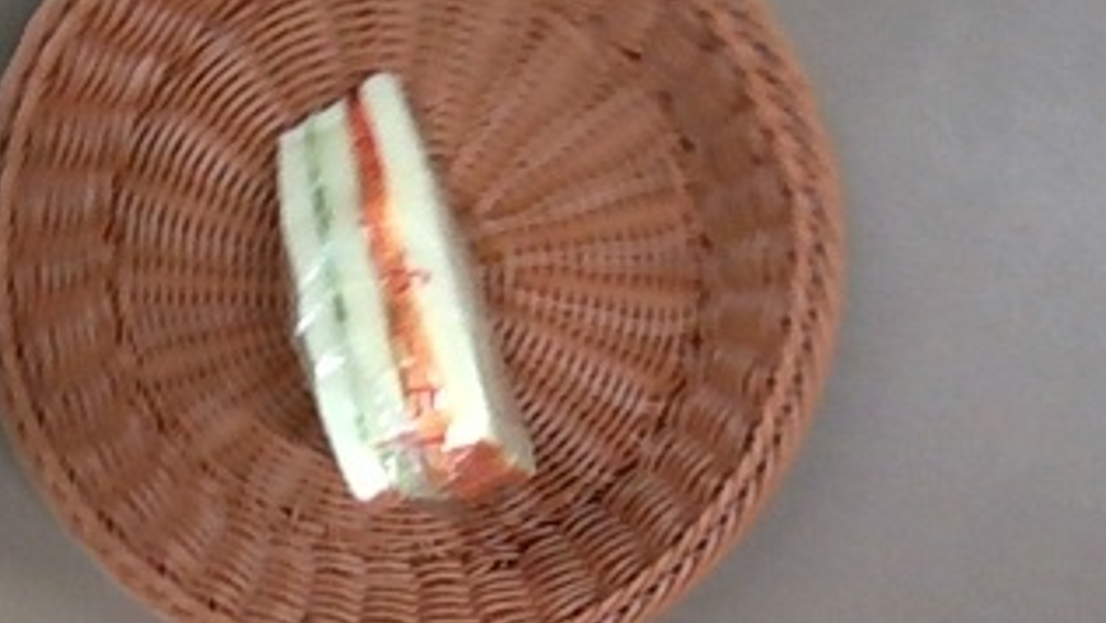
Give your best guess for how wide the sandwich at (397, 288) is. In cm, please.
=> Roughly 5.7 cm.
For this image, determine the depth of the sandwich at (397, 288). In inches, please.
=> It's roughly 16.5 in from the lens.
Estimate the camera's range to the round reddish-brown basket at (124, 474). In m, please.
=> The camera is 0.506 m from the round reddish-brown basket at (124, 474).
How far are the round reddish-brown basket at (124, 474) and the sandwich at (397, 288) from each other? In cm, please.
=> ~14.4 cm
